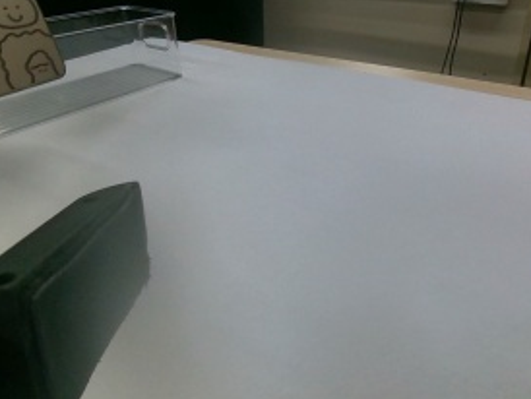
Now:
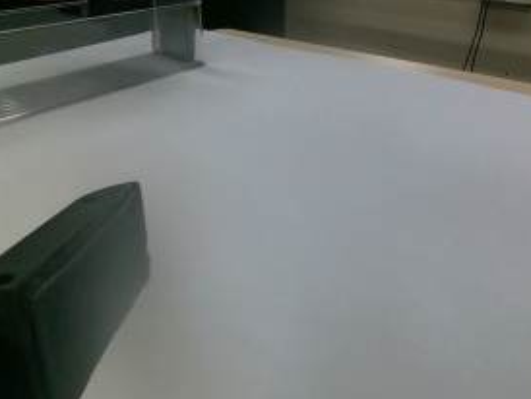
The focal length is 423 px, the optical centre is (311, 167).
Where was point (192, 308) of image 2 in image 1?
[177, 329]
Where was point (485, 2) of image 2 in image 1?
[460, 5]
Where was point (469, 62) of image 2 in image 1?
[447, 65]
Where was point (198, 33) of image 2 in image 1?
[173, 45]
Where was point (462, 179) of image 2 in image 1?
[445, 182]
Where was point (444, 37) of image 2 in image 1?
[422, 40]
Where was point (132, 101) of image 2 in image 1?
[109, 116]
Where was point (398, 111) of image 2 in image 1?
[378, 116]
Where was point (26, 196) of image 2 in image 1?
[0, 220]
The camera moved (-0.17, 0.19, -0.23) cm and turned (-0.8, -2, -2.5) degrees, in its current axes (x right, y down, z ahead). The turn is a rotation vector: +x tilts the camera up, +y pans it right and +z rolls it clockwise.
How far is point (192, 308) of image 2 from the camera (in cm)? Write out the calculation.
In image 1: (177, 329)
Lens distortion: small
Corrected for the turn = (177, 329) rotated by (0.8, 2, 2.5) degrees = (187, 315)
Parallax in y = 315 - 308 = 7 px, too small to triangulate
Estimated depth ~ 18.8 cm
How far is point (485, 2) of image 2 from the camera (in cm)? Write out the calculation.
In image 1: (460, 5)
Lens distortion: small
Corrected for the turn = (460, 5) rotated by (0.8, 2, 2.5) degrees = (485, 3)
Parallax in y = 3 - 2 = 1 px, too small to triangulate
Estimated depth ~ 138.2 cm
